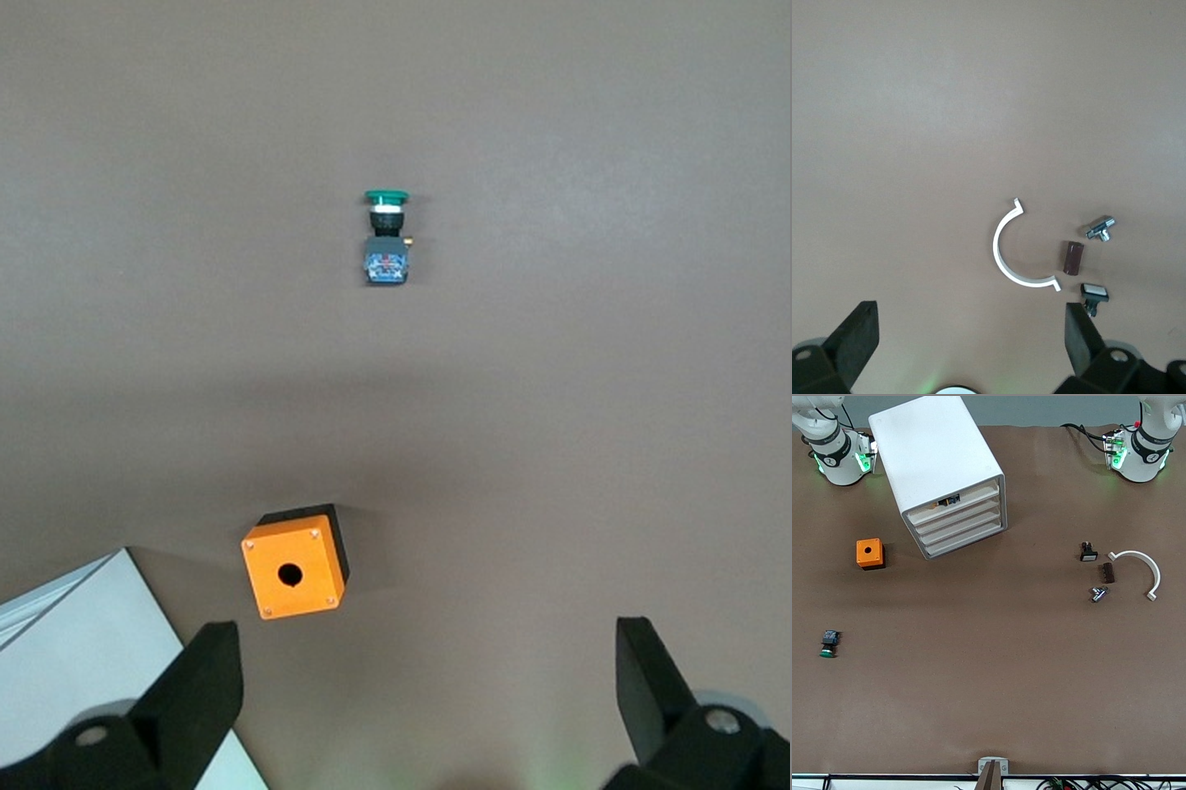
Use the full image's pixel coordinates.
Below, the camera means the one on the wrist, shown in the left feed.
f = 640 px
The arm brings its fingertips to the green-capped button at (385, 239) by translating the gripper 5.9 centimeters left, 15.1 centimeters up and 40.8 centimeters forward.
